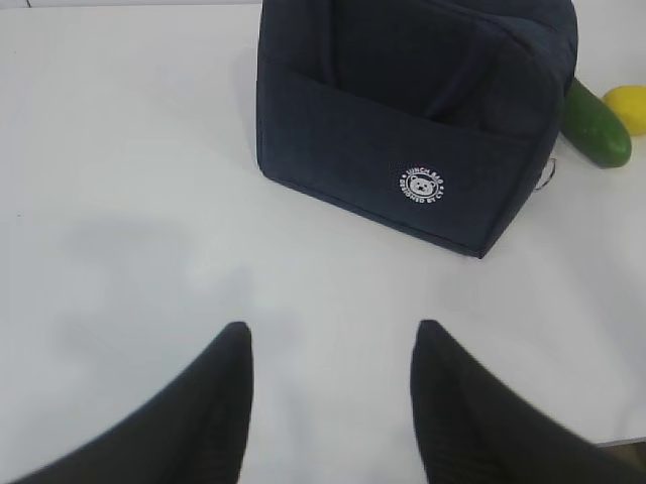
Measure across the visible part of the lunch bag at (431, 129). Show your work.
True size ≈ 23.2 cm
Endpoints: (256, 129), (560, 129)
Size in pixels = 560 − 256 = 304 px
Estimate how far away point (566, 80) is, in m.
0.311
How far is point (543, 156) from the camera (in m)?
0.338
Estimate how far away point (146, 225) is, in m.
0.420
